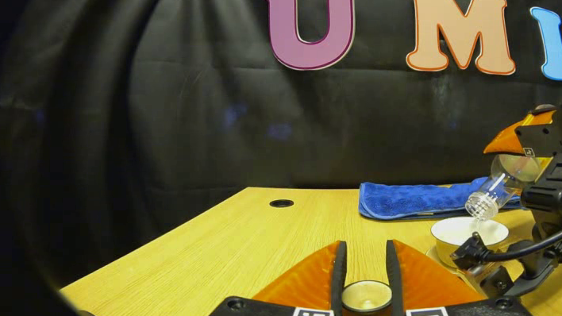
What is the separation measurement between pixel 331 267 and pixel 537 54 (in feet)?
2.73

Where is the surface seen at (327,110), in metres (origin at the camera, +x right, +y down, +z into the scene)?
(0.111, -0.131, 0.604)

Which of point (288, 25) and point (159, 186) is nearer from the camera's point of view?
point (288, 25)

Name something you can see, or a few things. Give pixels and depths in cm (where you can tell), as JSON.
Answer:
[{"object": "teacup lid", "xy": [367, 296]}, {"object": "clear water bottle", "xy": [501, 181]}, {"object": "uncovered teacup", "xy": [464, 230], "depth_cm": 21.8}, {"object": "folded blue towel", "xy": [415, 199], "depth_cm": 38.4}]

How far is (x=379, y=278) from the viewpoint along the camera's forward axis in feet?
0.78

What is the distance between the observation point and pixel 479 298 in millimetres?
67

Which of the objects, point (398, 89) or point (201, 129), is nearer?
point (398, 89)

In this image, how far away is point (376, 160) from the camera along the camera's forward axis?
0.60m

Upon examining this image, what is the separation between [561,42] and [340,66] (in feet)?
2.46

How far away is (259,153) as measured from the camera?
0.68m

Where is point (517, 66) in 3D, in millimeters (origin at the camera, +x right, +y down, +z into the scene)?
(616, -280, 416)

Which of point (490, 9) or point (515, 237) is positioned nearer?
point (515, 237)

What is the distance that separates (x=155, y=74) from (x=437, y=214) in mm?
765

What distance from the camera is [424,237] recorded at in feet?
1.02

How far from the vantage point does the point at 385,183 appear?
605 millimetres

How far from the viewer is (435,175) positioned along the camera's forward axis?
1.837ft

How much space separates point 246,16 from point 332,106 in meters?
0.39

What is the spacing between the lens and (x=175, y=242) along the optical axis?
0.35 meters
